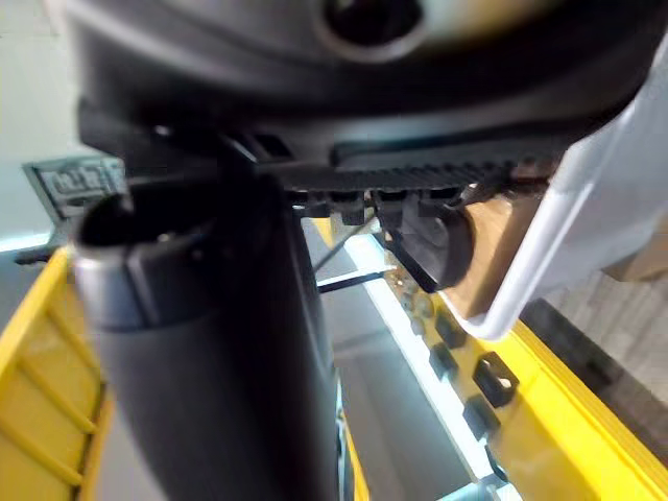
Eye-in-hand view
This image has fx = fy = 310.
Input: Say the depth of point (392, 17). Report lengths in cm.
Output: Maybe 4.2cm.
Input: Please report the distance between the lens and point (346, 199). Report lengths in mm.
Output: Roughly 123mm from the viewpoint.
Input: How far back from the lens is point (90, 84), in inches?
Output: 2.0in or so.
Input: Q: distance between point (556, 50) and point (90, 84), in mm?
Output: approx 74mm
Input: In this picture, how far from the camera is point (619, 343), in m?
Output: It's 0.794m away.
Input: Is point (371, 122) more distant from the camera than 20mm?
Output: Yes.
